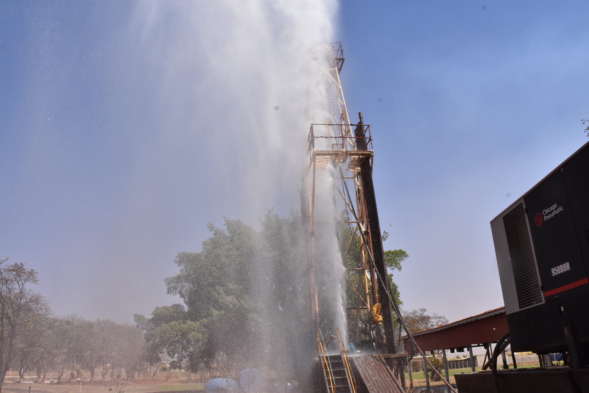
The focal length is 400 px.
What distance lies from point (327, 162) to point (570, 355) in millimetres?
15103

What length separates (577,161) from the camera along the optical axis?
3.79 m

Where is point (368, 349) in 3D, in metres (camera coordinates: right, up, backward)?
(2.98, -6.15, -15.83)

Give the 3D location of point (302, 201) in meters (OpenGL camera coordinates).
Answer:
(0.41, -0.27, -20.62)

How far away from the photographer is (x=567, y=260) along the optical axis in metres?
3.96

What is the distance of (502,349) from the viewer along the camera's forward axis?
508cm

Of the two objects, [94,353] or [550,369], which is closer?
[550,369]

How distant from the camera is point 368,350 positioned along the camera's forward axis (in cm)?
1572

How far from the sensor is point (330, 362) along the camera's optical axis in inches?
502

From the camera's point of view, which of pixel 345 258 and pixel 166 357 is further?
pixel 166 357

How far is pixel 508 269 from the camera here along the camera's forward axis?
525cm

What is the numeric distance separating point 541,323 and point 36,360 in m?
48.6

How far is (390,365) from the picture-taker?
529 inches

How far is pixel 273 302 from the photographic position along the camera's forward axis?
100 ft

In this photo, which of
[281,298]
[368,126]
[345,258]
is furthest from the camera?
[281,298]

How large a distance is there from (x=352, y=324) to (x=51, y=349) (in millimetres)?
31480

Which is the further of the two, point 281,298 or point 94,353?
point 94,353

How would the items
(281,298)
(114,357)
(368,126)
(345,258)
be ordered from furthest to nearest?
(114,357) > (281,298) > (345,258) > (368,126)

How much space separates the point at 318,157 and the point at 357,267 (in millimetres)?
9565

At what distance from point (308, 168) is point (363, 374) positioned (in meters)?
10.2

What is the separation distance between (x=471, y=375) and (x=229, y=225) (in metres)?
30.9

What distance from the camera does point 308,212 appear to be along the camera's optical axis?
19594 millimetres

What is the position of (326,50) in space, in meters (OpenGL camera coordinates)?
(1.91, 8.79, -23.77)
